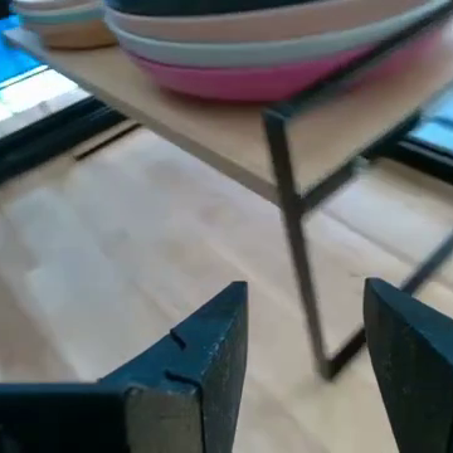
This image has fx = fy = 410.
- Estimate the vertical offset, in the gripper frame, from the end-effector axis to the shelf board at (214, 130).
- up by 3.0 cm
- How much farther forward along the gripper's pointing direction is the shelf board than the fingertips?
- 10.9 cm
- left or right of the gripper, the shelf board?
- left
